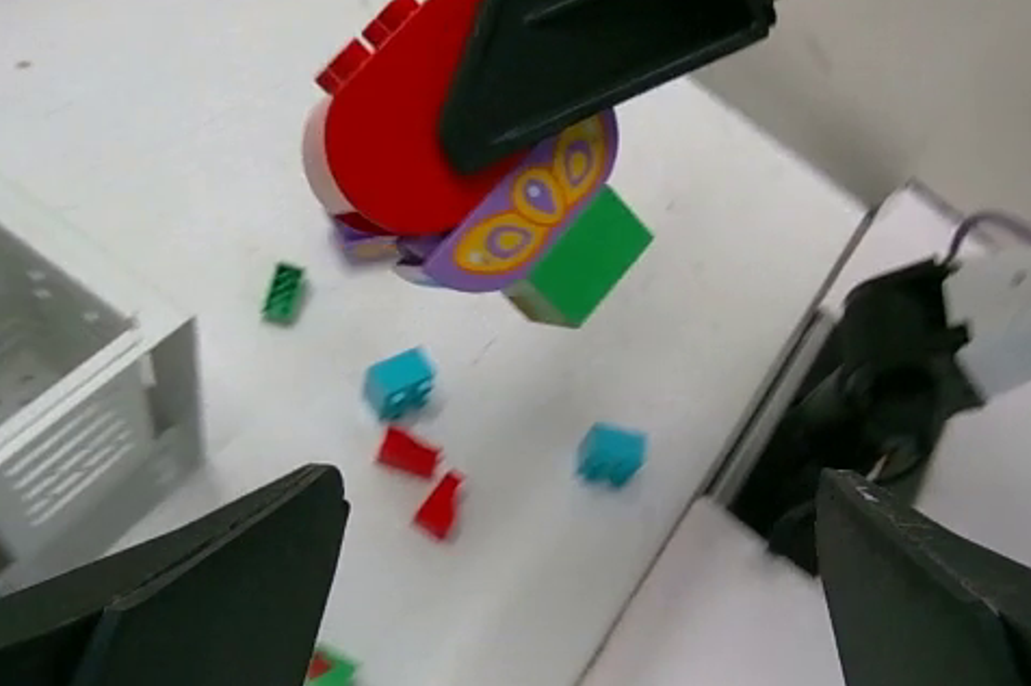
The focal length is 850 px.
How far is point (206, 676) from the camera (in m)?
0.102
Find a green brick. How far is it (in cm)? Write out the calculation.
Pixel: (601, 247)
Opposite edges: (532, 318), (631, 215)
Apparent size = sqrt((631 - 532)**2 + (318 - 215)**2) = 143 px
Physical size ~ 3.5 cm
Depth = focal length * physical size / apparent size = 850 * 3.5 / 143 = 20.8 cm
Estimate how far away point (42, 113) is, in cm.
49.4
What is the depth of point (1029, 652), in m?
0.074
